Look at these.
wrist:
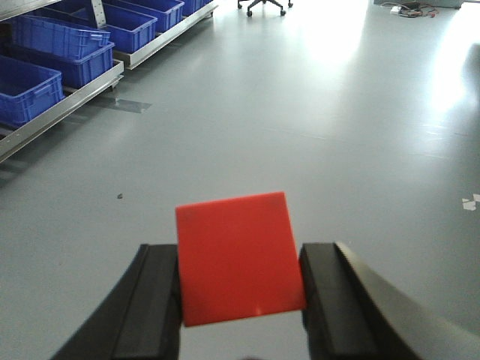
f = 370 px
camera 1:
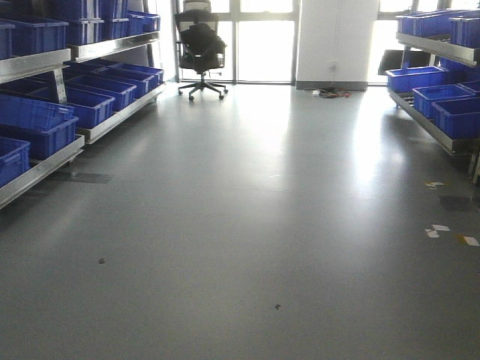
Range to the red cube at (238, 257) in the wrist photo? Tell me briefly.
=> About 0.11m from the camera.
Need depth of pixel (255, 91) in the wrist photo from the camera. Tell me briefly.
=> Its depth is about 2.51m.
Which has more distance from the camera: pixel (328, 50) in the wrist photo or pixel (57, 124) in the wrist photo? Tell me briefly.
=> Probably pixel (328, 50) in the wrist photo.
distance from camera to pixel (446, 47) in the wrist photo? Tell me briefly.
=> About 3.10m from the camera.
